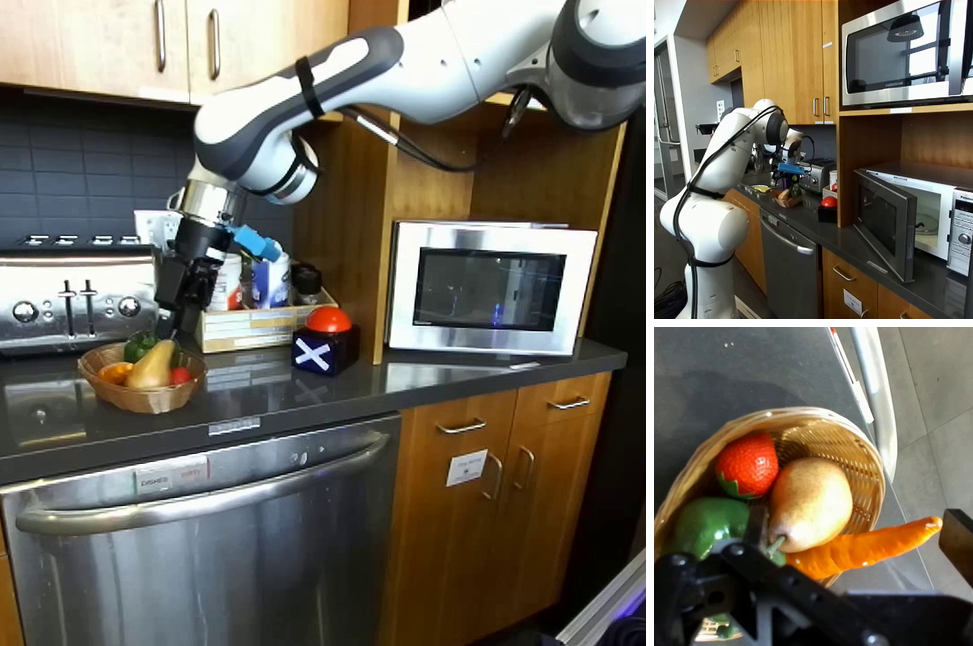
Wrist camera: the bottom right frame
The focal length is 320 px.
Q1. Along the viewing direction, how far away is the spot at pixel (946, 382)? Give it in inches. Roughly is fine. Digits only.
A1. 53

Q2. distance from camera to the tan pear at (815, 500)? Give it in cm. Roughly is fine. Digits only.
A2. 21

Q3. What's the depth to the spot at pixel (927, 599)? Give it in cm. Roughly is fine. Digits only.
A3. 10

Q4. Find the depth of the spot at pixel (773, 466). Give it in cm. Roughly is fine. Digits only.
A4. 22

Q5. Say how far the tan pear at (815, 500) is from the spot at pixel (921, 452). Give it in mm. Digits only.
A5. 1396

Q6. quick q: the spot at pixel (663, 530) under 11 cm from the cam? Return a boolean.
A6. False

